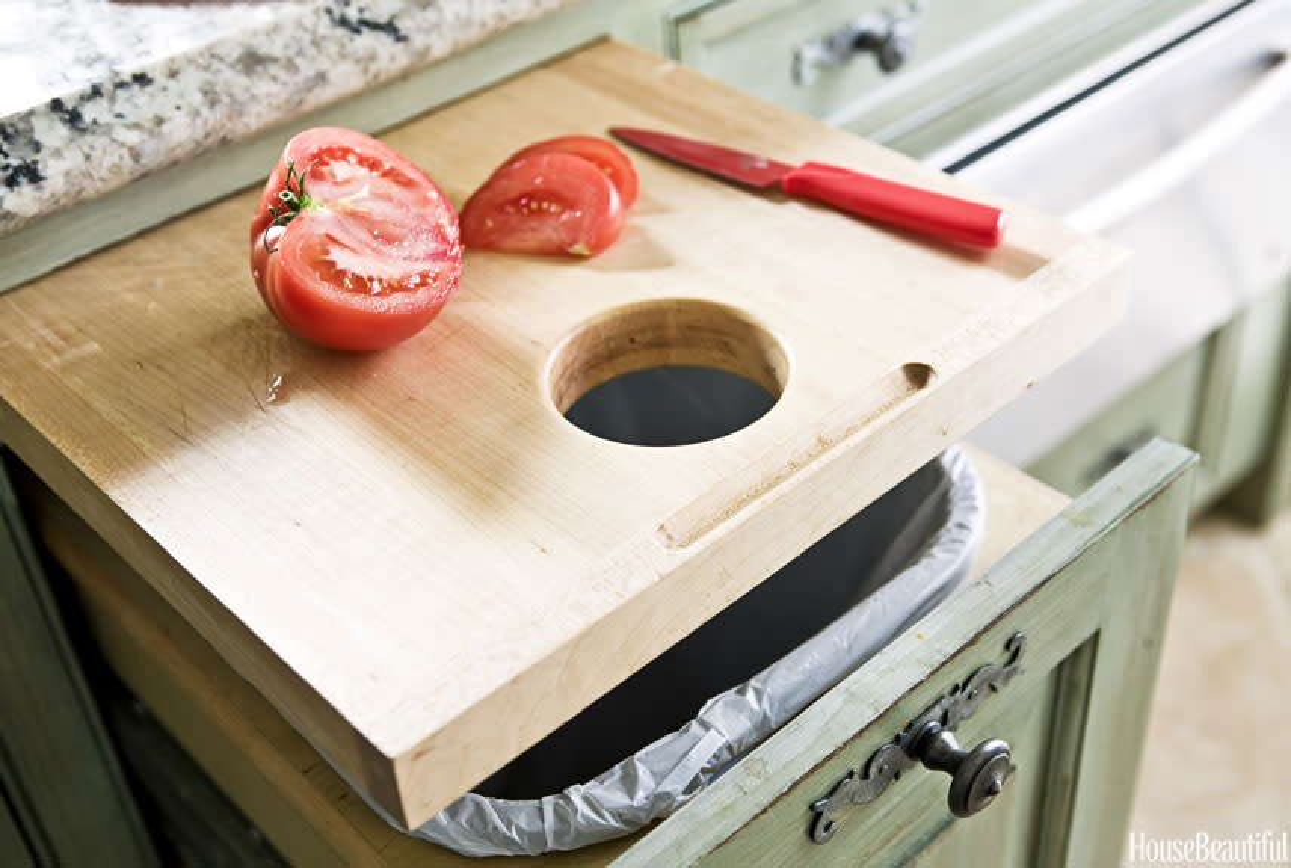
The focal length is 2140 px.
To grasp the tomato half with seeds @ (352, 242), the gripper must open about 8.7cm.
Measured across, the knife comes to 1.7cm.
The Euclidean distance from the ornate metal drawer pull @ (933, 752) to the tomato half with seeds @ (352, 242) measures 32.0cm.
